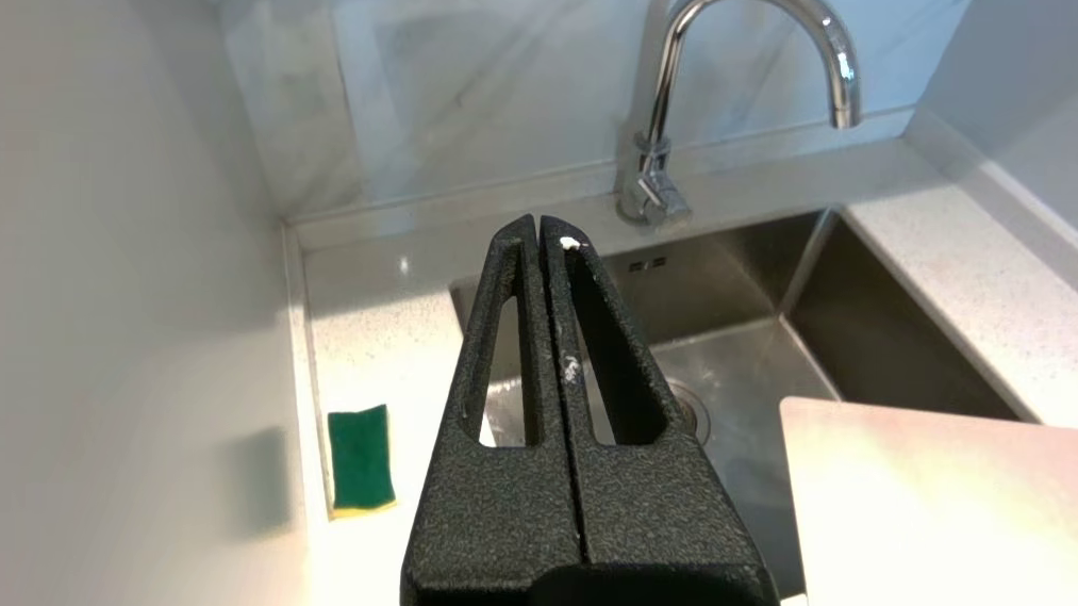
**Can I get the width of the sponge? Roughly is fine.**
5 cm.

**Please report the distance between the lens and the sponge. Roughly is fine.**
64 cm.

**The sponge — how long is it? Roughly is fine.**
9 cm.

